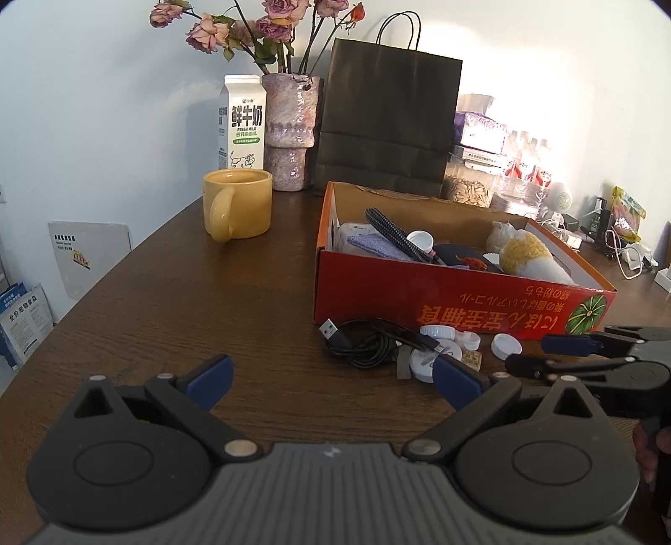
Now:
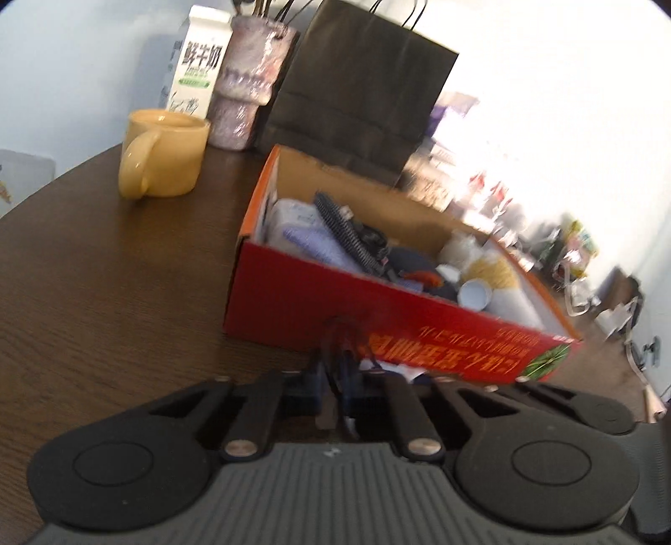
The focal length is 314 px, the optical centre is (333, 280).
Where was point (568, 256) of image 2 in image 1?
[617, 224]
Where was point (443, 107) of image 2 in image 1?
[463, 113]
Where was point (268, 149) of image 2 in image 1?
[323, 185]
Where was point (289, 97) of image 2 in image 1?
[330, 136]
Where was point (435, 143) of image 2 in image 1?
[464, 147]
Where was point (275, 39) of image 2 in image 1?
[304, 89]
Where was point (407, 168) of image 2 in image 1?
[447, 176]
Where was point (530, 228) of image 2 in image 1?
[574, 205]
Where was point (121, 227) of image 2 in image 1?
[218, 265]
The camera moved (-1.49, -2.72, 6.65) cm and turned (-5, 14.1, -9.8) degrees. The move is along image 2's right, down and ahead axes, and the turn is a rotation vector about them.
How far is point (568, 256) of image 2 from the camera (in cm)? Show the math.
Match in image 1: (617, 224)
Lens distortion: too large to triangulate
Estimated depth ≈ 76.7 cm
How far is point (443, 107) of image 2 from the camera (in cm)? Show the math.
Match in image 1: (463, 113)
Lens distortion: too large to triangulate
Estimated depth ≈ 45.6 cm
